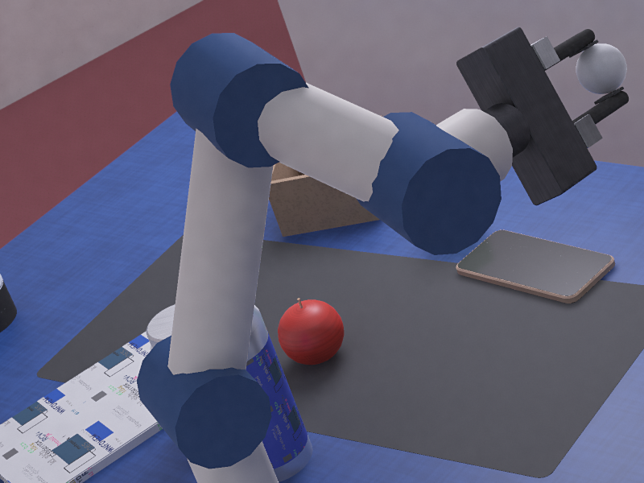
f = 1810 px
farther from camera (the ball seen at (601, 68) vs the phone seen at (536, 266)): the phone
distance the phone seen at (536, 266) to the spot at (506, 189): 0.17 meters
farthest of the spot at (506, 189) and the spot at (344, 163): the spot at (506, 189)
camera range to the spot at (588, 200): 1.80 meters
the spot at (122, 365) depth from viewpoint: 1.78 meters
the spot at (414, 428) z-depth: 1.57 meters
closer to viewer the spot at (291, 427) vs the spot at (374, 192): the spot at (374, 192)
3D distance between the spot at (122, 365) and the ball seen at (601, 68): 0.62 meters
